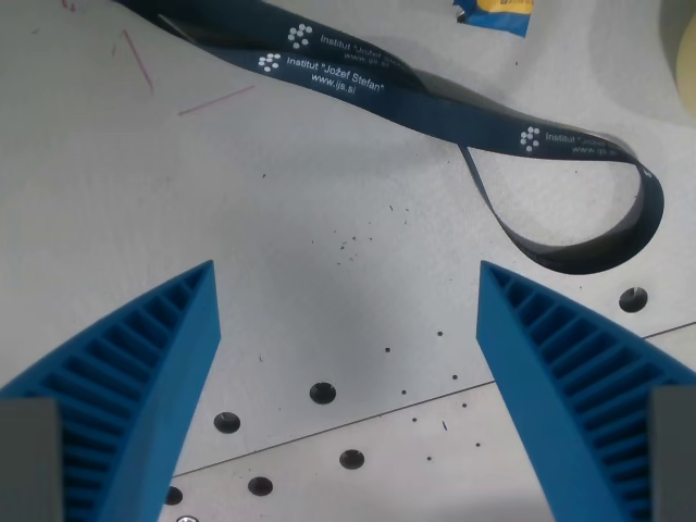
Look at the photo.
Prompt: Give the pixel coordinates of the dark navy fabric lanyard.
Response: <435, 103>

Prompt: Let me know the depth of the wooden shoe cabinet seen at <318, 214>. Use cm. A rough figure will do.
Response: I can't answer that: there isn't a wooden shoe cabinet in the photo.

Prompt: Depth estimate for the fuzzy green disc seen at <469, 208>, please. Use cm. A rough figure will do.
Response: I can't find the fuzzy green disc in this picture.

